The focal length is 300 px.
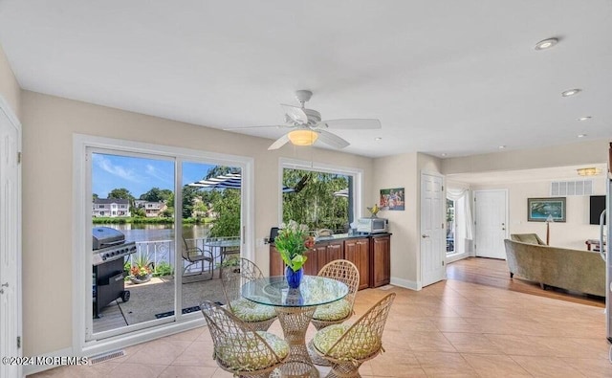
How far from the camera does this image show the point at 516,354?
3.00 m

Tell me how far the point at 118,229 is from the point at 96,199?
0.38m

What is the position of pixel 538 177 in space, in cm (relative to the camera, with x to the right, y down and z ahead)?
(567, -28, 726)

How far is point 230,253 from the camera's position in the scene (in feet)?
13.2

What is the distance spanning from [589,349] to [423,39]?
12.0ft

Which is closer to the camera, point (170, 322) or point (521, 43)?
point (521, 43)

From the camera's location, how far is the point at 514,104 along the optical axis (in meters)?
2.90

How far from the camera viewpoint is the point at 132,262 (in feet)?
11.0

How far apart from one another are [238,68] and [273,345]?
6.61 feet

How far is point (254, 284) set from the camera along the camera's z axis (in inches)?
112

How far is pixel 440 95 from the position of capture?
2658 mm

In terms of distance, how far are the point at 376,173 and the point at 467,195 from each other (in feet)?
13.9

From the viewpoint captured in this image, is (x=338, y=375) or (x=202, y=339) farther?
(x=202, y=339)

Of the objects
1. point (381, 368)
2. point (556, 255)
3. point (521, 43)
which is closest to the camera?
point (521, 43)

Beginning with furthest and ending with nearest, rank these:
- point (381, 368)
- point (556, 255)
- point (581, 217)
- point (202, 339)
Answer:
point (581, 217)
point (556, 255)
point (202, 339)
point (381, 368)

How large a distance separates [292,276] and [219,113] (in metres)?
1.87

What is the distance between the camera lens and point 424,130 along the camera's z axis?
388cm

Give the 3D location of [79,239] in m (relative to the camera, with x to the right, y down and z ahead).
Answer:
(-2.17, 0.49, 2.86)

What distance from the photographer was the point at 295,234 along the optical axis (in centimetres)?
255

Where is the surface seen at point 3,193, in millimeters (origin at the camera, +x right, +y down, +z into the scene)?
(-2029, 32, 1998)

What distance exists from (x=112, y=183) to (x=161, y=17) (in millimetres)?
2193

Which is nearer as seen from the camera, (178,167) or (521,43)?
(521,43)

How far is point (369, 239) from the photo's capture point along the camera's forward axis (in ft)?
17.5
